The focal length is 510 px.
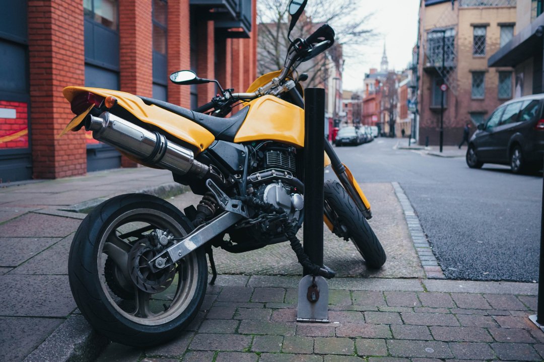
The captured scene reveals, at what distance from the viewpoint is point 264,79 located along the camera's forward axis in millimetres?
3488

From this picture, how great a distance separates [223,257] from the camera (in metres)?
4.16

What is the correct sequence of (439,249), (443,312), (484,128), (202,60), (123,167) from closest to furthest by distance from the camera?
(443,312)
(439,249)
(123,167)
(484,128)
(202,60)

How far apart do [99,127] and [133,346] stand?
101 centimetres

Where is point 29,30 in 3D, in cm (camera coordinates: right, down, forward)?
(-359, -223, 759)

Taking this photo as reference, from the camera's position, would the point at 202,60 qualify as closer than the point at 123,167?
No

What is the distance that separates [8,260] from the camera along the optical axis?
3281 mm

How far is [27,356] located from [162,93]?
12152mm

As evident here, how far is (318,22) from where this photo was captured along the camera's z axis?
102 feet

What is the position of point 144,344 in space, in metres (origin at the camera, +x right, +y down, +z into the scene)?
(-0.58, 0.75, 2.36)

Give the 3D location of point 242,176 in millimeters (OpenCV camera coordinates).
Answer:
(-169, -25, 2941)

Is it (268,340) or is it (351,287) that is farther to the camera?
(351,287)

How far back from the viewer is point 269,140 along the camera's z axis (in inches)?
122

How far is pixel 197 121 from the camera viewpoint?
9.10 ft

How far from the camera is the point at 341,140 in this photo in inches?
1583

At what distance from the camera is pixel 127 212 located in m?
2.39

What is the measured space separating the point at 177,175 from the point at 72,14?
659cm

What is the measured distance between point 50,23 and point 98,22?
2508 mm

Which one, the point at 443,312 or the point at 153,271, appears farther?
the point at 443,312

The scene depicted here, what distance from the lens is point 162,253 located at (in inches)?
97.0

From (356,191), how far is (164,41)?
11.2 metres

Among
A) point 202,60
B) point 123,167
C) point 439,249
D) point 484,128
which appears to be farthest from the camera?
point 202,60

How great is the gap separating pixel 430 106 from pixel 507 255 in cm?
4119
